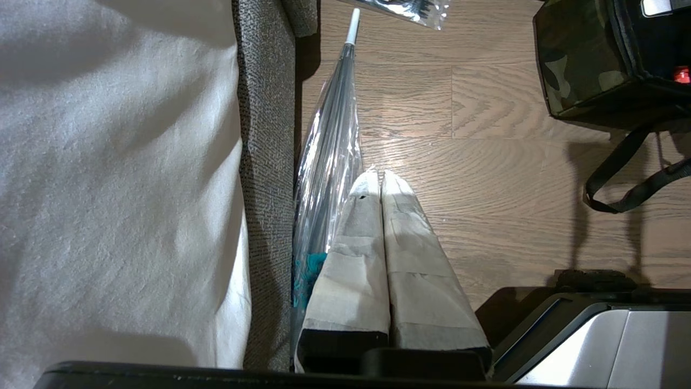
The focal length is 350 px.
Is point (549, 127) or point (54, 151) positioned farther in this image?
point (549, 127)

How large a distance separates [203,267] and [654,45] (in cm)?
55.9

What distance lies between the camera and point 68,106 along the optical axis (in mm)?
132

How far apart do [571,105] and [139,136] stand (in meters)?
0.594

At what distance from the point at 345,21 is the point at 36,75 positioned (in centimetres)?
57.2

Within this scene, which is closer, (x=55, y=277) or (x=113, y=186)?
(x=55, y=277)

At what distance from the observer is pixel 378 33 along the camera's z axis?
61.8 cm

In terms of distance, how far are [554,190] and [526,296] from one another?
0.596ft

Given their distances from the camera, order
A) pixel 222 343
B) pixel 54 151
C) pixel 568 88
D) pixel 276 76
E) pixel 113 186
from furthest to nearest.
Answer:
1. pixel 568 88
2. pixel 276 76
3. pixel 222 343
4. pixel 113 186
5. pixel 54 151

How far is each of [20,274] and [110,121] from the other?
68 millimetres

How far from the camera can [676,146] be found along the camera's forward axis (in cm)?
58.2

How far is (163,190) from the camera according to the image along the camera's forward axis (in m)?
0.184

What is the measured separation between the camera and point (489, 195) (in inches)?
23.30

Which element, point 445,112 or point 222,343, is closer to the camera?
point 222,343

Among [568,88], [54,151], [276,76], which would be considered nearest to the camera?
[54,151]

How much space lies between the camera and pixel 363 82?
2.015ft

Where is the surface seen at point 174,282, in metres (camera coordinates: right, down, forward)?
(-0.093, 0.044, 0.191)

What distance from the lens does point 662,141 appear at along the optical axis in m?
0.584

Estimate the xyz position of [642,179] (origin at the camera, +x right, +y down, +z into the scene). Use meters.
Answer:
(0.489, -0.037, 0.582)

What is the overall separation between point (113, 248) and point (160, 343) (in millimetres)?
65

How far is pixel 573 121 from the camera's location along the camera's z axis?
593mm

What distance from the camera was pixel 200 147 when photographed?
216 millimetres

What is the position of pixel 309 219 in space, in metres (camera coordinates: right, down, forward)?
(-0.057, 0.028, 0.542)
